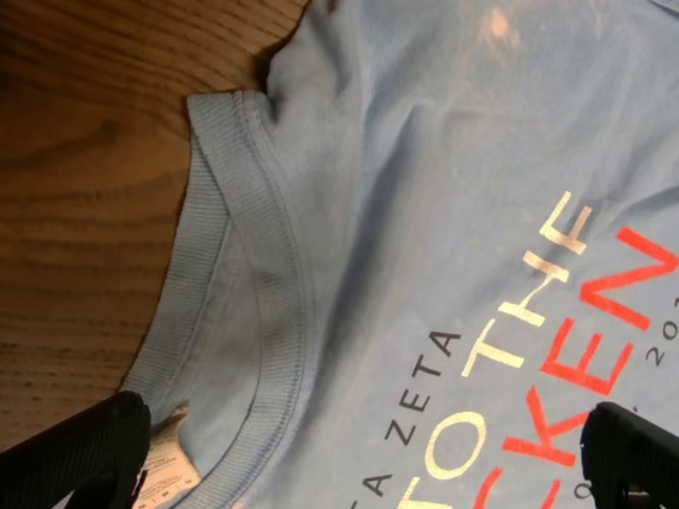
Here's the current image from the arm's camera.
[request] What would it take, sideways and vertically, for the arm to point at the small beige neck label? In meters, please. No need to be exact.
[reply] left: 0.07 meters, down: 0.08 meters
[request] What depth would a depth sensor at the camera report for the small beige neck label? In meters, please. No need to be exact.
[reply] 0.18 meters
